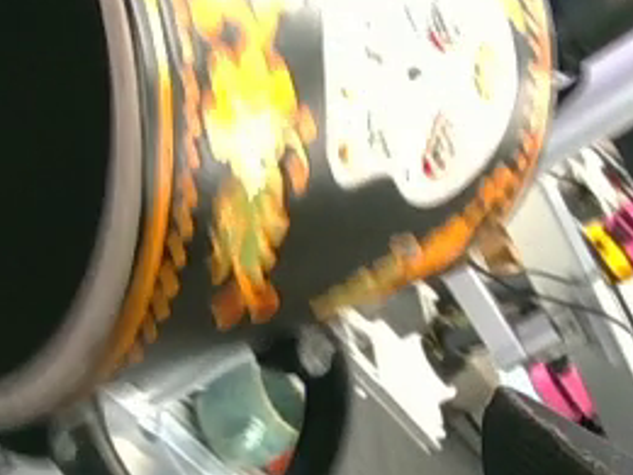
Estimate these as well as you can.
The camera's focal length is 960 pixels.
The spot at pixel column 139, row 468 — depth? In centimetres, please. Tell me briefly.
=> It's roughly 82.6 cm from the lens.
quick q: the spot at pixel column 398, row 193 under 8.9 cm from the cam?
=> No
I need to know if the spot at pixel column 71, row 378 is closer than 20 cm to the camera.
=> Yes
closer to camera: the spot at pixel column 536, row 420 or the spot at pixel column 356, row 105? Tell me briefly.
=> The spot at pixel column 536, row 420 is nearer the lens.
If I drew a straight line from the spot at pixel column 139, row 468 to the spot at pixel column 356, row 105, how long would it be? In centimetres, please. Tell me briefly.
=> They're about 73.0 cm apart.
